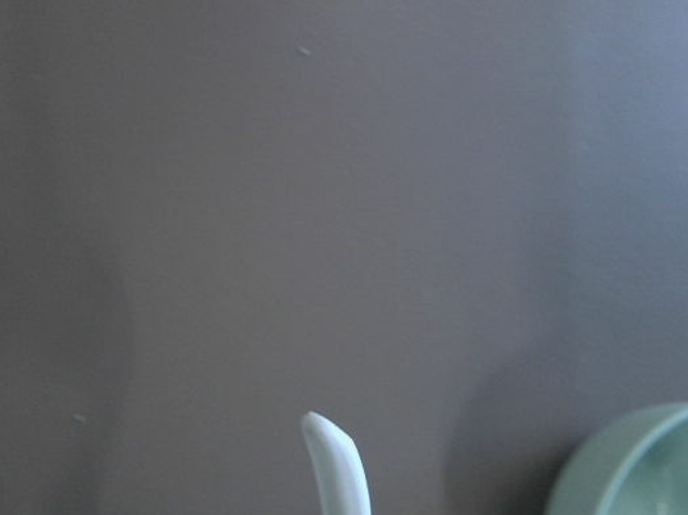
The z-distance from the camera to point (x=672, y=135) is 0.33 meters.
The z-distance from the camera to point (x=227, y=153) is 0.25 meters.
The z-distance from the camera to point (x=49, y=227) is 0.23 meters.
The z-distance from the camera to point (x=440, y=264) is 0.29 meters.
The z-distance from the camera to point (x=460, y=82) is 0.29 meters.
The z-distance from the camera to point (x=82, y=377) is 0.23 meters.
